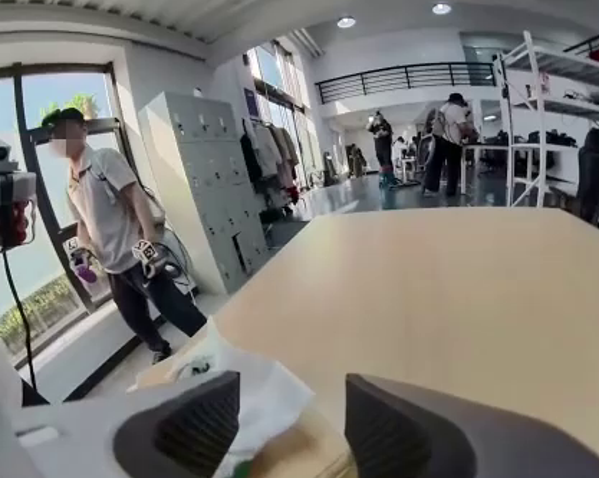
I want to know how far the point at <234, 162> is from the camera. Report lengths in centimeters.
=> approximately 217 cm
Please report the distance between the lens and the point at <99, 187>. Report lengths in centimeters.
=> approximately 85 cm
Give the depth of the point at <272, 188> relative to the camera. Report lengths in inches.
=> approximately 128 in
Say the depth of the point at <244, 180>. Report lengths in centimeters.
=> approximately 231 cm
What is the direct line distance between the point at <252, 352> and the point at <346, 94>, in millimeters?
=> approximately 6725 mm
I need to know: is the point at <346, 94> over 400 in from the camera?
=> no
